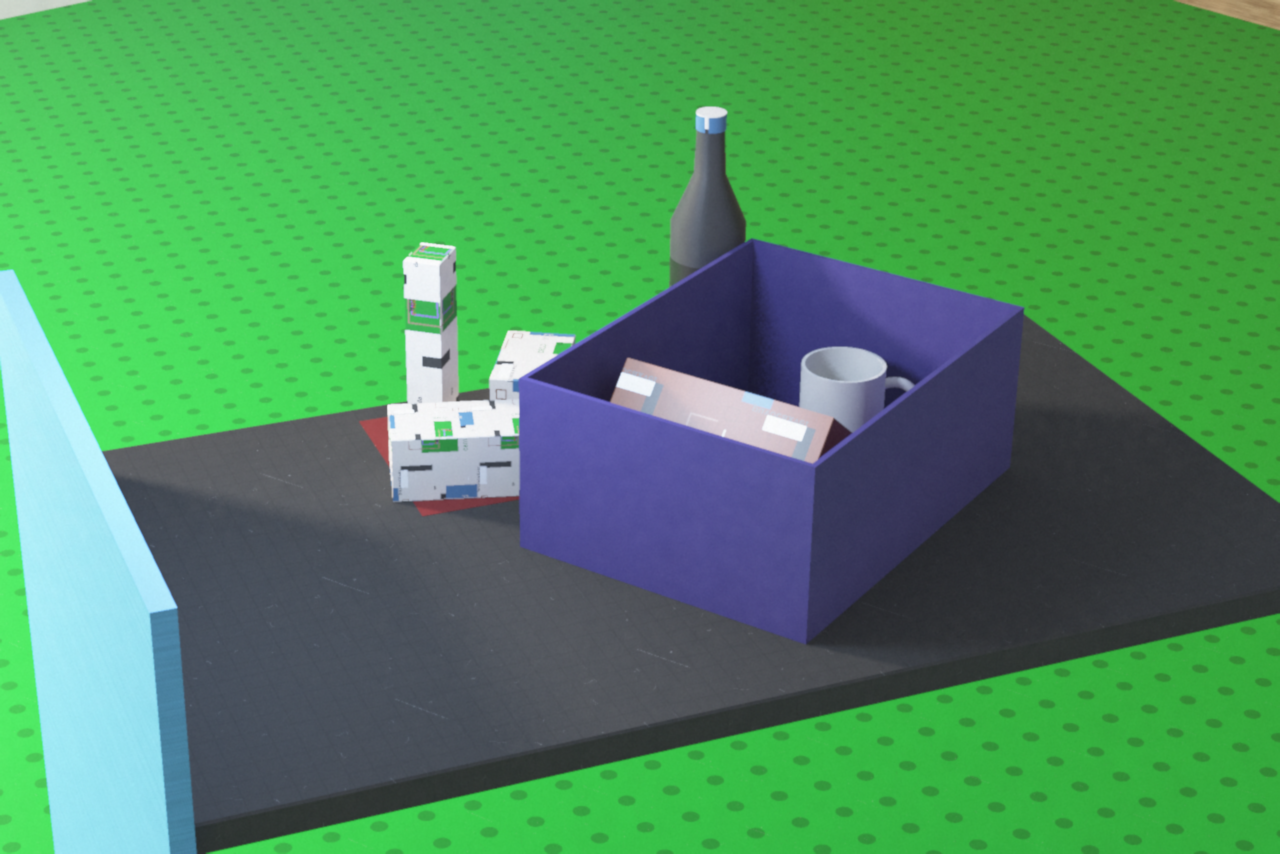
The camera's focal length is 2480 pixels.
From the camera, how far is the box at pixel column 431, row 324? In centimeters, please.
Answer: Approximately 237 centimetres
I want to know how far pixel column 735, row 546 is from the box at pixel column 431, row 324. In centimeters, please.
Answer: Approximately 42 centimetres
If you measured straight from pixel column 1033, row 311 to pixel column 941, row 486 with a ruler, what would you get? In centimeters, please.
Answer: Approximately 216 centimetres
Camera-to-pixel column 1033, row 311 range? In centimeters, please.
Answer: Approximately 439 centimetres
